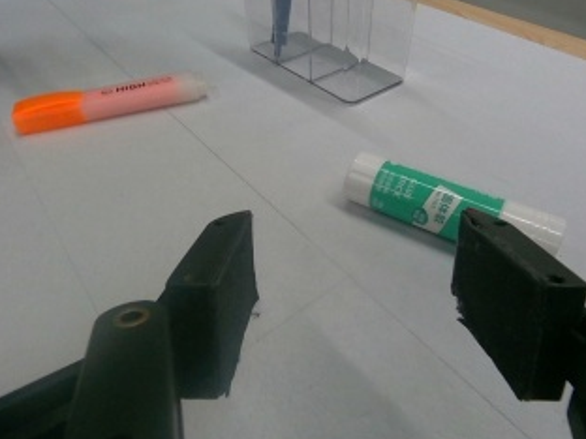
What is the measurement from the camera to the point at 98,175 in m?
0.237

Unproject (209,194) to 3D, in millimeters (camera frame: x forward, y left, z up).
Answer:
(222, 44, 14)

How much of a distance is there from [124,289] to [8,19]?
1.233ft

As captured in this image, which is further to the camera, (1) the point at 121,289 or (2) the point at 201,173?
(2) the point at 201,173

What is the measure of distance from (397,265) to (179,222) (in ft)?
0.355

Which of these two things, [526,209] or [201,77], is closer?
[526,209]

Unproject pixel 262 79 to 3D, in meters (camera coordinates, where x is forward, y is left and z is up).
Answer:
(0.310, 0.023, 0.106)

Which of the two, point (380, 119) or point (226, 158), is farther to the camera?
point (380, 119)

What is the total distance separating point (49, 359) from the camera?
0.159 m

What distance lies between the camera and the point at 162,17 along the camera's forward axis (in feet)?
1.337

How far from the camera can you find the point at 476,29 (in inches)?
14.46

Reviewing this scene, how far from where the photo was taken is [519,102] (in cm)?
27.5

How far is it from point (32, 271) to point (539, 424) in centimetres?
21.3

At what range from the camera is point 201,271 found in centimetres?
7.5

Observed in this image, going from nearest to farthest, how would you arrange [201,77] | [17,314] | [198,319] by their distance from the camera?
[198,319] → [17,314] → [201,77]

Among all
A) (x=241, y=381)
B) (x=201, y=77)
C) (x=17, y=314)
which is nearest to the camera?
(x=241, y=381)

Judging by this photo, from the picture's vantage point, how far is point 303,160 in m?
0.238

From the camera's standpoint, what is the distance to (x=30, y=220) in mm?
213

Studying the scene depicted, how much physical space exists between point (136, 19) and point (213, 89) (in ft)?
0.565

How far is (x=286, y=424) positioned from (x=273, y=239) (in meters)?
0.084

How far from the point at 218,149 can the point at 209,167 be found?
1.8 cm

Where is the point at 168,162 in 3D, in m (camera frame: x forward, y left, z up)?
(0.242, 0.072, 0.033)

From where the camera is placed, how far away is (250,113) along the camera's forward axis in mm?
277
